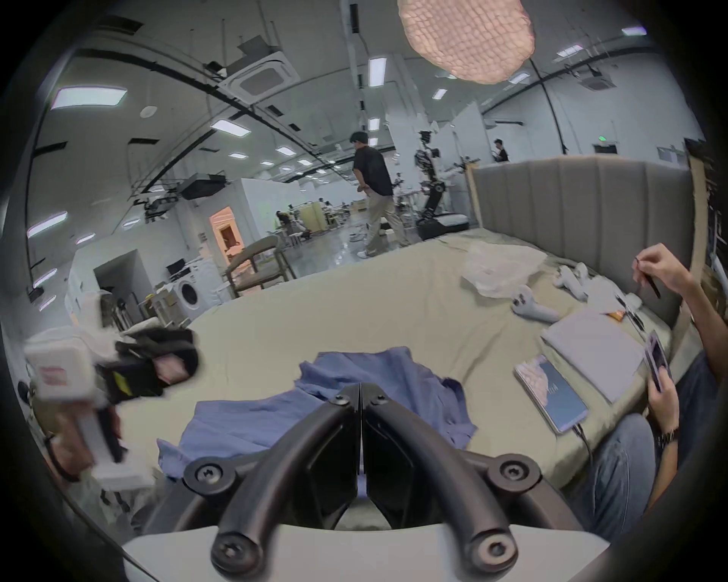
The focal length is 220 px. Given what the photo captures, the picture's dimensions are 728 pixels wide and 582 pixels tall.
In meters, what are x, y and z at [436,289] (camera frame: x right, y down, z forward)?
(0.227, -0.008, 0.657)

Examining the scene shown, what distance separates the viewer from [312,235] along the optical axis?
753.8cm

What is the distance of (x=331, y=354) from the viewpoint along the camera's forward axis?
512 mm

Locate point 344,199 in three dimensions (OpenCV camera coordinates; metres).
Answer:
(-0.734, -3.409, 7.530)

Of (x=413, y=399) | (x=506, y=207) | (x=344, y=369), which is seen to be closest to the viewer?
(x=413, y=399)

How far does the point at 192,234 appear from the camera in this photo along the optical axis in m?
6.204

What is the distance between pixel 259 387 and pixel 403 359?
0.353 meters

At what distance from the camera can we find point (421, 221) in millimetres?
2749

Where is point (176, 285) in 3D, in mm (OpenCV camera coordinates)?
(-2875, -100, 2485)

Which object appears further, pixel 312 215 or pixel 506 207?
pixel 312 215

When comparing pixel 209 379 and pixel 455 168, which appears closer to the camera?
pixel 209 379

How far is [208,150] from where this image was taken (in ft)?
18.298

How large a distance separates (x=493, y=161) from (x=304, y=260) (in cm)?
398.7

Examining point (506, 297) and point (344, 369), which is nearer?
point (344, 369)

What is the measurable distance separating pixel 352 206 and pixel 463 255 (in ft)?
24.010

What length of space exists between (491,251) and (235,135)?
5783mm

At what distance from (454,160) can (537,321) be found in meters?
3.752

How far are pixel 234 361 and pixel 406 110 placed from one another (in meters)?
6.983

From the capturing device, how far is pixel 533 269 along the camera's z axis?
0.501 metres

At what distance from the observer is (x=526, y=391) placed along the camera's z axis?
0.862ft

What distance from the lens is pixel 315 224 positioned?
742.6 centimetres

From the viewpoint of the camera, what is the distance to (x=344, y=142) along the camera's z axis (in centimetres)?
714.4

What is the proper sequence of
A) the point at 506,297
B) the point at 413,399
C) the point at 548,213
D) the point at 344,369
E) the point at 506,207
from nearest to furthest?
the point at 413,399
the point at 344,369
the point at 506,297
the point at 548,213
the point at 506,207
